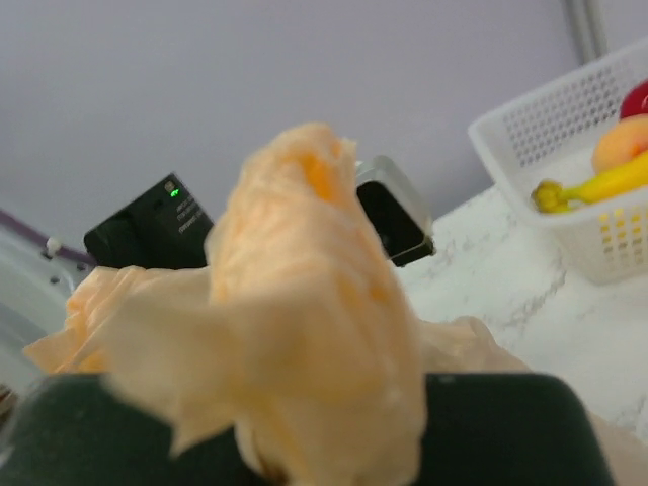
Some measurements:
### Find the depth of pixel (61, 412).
32 mm or so.

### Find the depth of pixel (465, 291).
455 mm or so.

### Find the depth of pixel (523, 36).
613 mm or so.

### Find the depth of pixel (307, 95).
602 mm or so.

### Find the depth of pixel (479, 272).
469 mm or so.

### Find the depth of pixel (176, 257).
233 mm or so.

